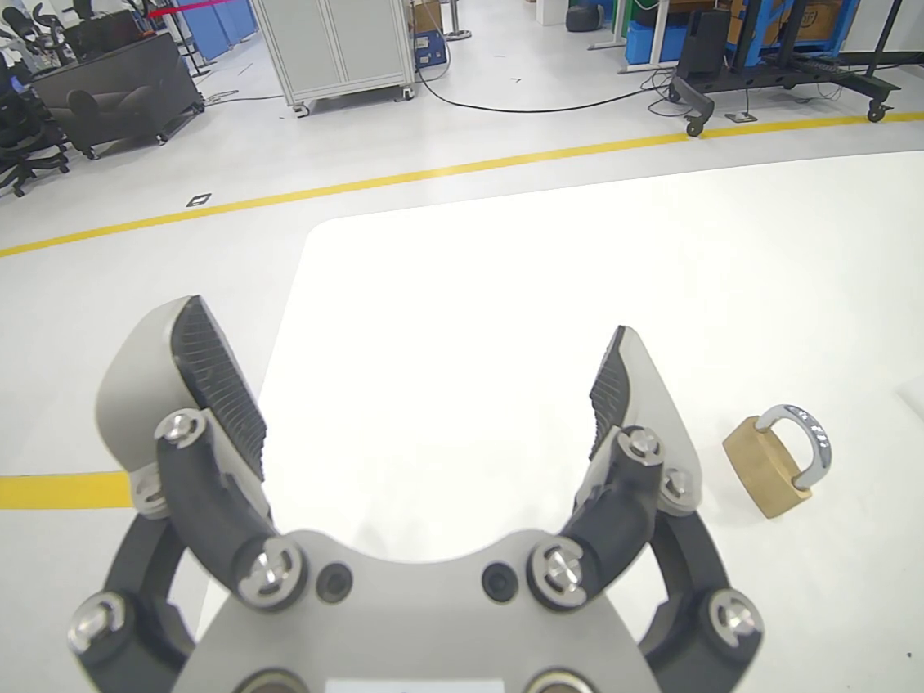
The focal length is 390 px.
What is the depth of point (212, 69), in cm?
493.6
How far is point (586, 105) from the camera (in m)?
2.23
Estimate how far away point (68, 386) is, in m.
1.33
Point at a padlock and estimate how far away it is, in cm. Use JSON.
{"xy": [769, 465], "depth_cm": 20.1}
